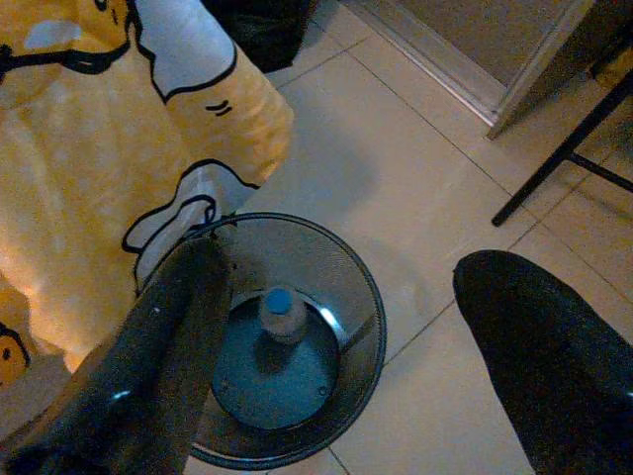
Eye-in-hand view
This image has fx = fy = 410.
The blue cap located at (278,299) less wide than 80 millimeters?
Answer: Yes.
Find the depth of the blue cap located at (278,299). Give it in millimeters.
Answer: 502
